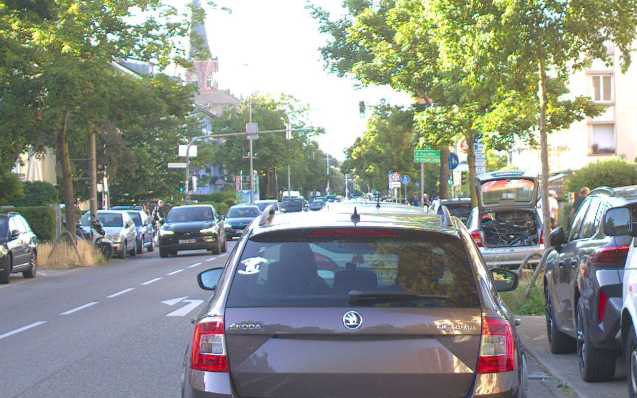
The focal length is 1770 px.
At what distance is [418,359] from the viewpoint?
26.5 ft

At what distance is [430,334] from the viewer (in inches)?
317

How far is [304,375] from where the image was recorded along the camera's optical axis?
26.6 ft

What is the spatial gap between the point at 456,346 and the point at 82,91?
36745 mm

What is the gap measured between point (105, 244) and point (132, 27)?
665 cm

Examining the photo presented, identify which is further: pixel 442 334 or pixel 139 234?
pixel 139 234

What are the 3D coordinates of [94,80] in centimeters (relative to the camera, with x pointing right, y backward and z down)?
(-550, -4353, -288)

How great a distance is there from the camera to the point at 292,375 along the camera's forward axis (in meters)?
8.12

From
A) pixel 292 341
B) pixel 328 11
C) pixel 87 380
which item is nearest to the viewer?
pixel 292 341

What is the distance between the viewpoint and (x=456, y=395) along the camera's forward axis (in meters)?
8.09

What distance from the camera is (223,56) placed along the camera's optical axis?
4689 centimetres

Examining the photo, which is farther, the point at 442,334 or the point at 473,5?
the point at 473,5

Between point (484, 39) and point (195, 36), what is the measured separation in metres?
21.8

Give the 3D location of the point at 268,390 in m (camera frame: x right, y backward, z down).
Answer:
(-0.23, -8.12, 0.88)

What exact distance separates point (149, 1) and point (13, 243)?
9.95m

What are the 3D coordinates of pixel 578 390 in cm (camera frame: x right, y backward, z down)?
(210, -1418, 154)

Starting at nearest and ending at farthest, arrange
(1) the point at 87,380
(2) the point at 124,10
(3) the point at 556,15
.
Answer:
(1) the point at 87,380, (3) the point at 556,15, (2) the point at 124,10

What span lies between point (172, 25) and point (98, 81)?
3.21 m

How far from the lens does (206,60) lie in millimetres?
50143

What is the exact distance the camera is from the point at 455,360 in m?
8.12

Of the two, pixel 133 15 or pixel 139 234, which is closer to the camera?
pixel 133 15

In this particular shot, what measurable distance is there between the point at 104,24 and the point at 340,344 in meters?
38.1

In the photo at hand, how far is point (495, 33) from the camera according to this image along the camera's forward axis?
24.4m
